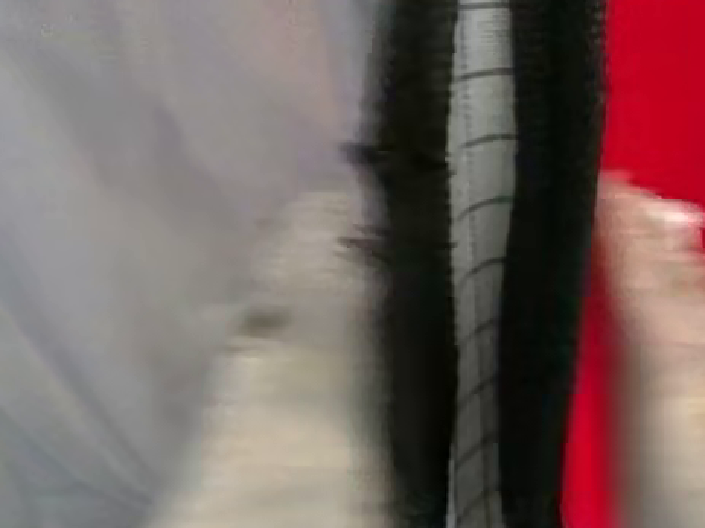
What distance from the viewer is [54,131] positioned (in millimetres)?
206

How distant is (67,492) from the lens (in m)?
0.230

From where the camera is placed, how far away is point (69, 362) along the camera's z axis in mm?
221

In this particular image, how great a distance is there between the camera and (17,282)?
0.215 metres

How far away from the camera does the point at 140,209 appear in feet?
0.703

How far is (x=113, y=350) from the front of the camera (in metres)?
0.222
